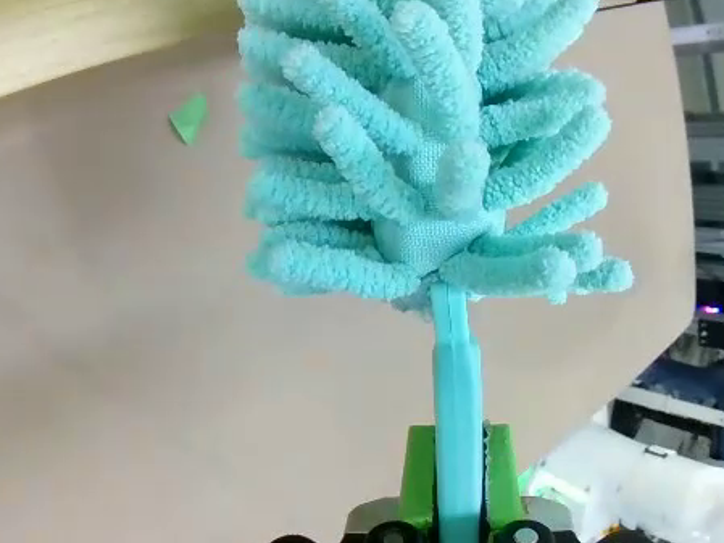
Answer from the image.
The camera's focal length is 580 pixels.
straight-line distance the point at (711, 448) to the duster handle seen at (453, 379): 234.9cm
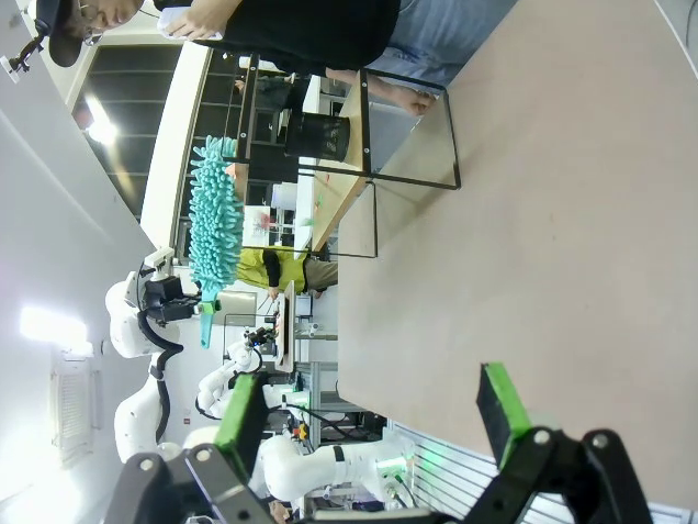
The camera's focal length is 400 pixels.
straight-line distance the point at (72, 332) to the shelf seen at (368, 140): 311.0cm
